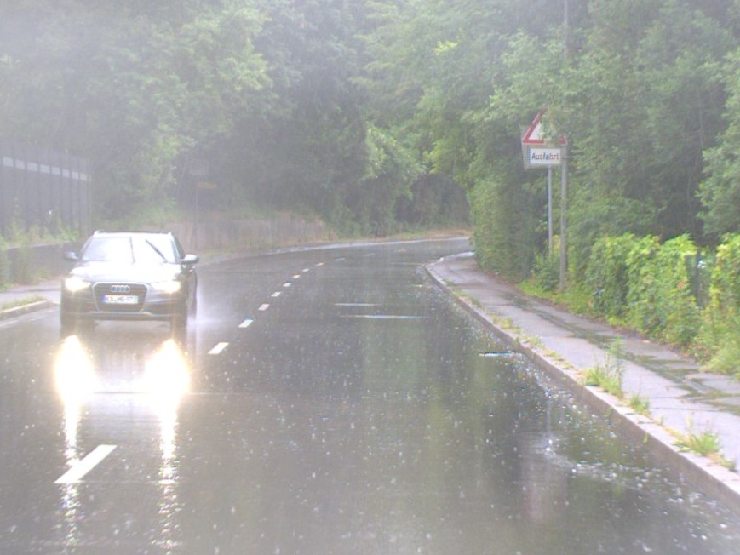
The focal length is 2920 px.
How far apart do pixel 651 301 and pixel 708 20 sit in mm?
4458

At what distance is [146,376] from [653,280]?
7678 mm

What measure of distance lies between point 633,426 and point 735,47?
21086 mm

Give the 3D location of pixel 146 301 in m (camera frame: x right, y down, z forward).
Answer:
(-3.33, 0.36, 43.37)

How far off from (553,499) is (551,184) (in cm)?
1236

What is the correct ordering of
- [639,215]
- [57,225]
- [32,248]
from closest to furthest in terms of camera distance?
[639,215], [32,248], [57,225]

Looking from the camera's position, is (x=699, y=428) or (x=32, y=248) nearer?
(x=699, y=428)

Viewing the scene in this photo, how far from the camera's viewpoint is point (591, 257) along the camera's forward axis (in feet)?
175

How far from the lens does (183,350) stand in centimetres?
4356

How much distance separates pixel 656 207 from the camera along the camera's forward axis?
47.6 m

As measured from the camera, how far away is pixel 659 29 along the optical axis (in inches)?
1855

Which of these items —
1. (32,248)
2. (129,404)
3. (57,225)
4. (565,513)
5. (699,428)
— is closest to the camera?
(699,428)

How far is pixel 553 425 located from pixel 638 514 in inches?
148

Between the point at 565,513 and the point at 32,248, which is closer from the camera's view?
the point at 565,513

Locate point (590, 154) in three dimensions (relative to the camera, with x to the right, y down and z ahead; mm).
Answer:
(4001, -2223, 52931)

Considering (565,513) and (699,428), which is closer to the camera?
(699,428)

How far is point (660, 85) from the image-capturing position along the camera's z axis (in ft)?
151

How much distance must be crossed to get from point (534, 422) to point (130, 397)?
842 inches

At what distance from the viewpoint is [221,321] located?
45.3 metres

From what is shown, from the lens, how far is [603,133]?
50.8 metres

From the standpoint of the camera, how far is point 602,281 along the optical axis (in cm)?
5120

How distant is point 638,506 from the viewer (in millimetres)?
50378

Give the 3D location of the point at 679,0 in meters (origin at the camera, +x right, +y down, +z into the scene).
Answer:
(4.91, -4.37, 46.33)
